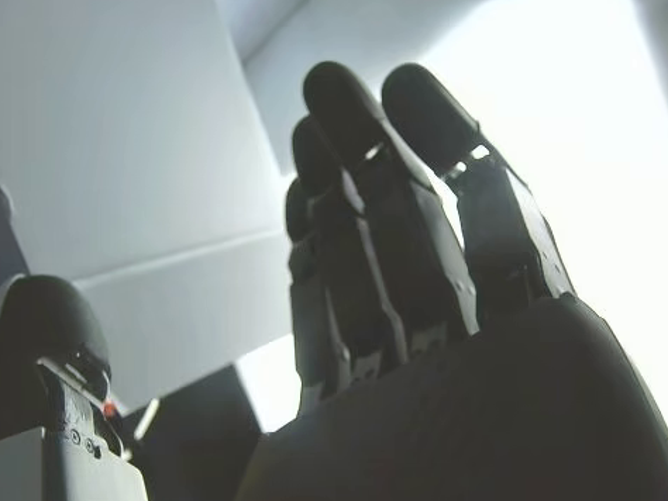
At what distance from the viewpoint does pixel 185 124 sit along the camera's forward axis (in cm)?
25.3

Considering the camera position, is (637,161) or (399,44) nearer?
(637,161)

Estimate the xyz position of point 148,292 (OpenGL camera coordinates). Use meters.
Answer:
(-0.085, -0.019, -0.214)

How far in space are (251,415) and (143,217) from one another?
1.566 feet

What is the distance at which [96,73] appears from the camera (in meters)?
0.229

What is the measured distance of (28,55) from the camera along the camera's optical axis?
0.211 metres

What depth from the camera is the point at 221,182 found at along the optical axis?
25.8 cm

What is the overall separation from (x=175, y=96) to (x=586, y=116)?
21.5cm

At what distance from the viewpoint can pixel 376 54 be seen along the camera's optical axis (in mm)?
346

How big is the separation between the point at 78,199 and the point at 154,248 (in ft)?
0.121

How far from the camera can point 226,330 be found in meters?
0.231

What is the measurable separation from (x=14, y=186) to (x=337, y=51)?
0.838 ft

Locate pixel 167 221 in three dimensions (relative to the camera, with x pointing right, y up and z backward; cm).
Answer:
(-8.1, 1.4, -23.1)

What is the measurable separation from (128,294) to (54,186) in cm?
5.4

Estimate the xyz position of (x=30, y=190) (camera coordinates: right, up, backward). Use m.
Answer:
(-0.124, 0.024, -0.195)

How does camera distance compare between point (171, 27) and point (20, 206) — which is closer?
point (20, 206)

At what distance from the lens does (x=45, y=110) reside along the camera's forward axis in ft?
0.686

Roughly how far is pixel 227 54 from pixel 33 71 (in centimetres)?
10.6

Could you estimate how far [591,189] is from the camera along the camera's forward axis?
0.253m

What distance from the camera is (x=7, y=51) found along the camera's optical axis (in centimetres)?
20.6
